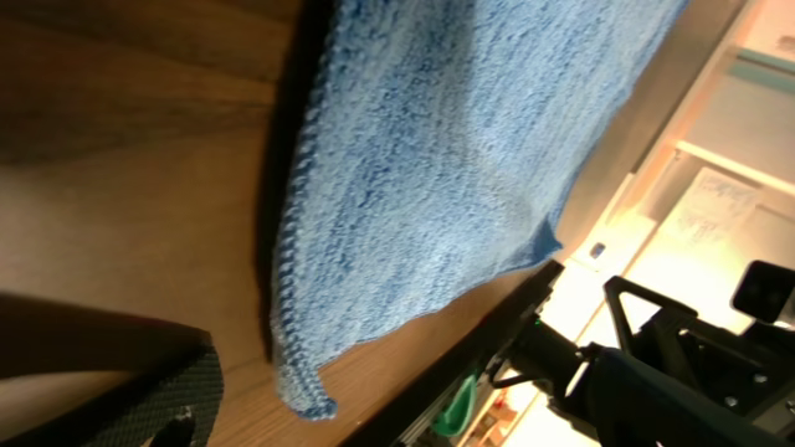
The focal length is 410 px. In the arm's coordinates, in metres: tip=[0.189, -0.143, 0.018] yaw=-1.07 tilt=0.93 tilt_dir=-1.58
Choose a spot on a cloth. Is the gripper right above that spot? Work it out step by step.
Cloth: at (473, 88)
Going straight down, the gripper lands at: (304, 287)
Gap right in the image ≈ 0.072 m
Gap up in the image ≈ 0.028 m
Image right, in the arm's axes = (cos(yaw), sin(yaw)) = (cos(-1.07), sin(-1.07)) = (0.480, -0.877)
Image up, in the arm's axes = (-sin(yaw), cos(yaw)) = (0.877, 0.480)
Move = gap right · image right + gap up · image up = 0.072 · (0.480, -0.877) + 0.028 · (0.877, 0.480) = (0.059, -0.050) m
New position = tip + move = (0.189, -0.143) + (0.059, -0.050) = (0.248, -0.193) m
Length of the move = √(0.059² + (-0.050)²) = 0.077 m
Lined up (within 0.02 m)? 0.077 ≥ 0.02, so no
